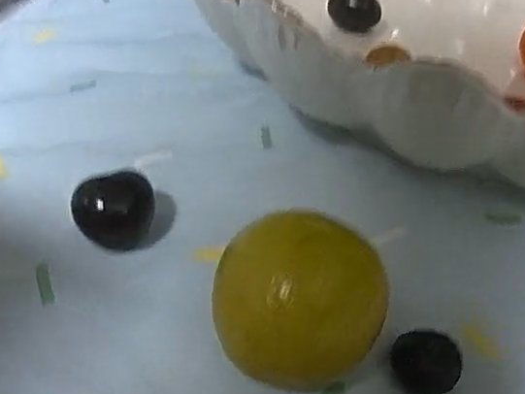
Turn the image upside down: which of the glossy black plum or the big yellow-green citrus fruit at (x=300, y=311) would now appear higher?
the big yellow-green citrus fruit
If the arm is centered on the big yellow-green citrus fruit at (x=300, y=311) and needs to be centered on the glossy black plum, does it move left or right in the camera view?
left
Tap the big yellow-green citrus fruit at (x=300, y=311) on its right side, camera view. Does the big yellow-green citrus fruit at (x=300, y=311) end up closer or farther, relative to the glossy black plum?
closer
